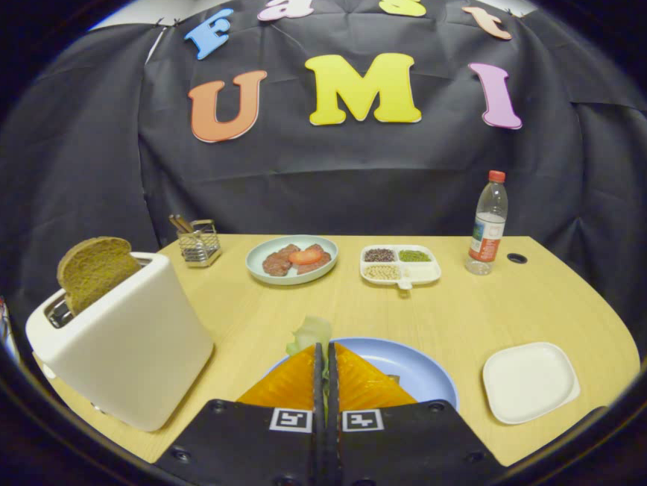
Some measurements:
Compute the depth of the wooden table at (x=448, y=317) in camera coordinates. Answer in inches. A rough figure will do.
13

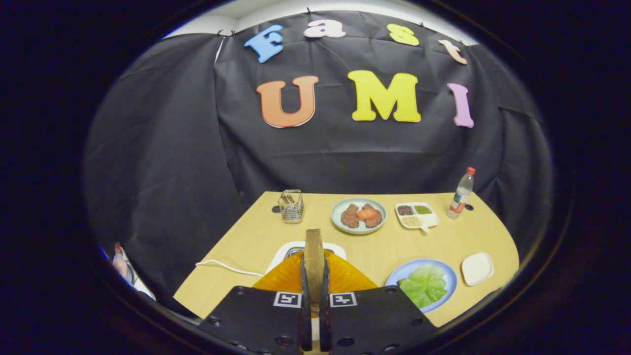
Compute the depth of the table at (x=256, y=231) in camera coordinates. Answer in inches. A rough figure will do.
20

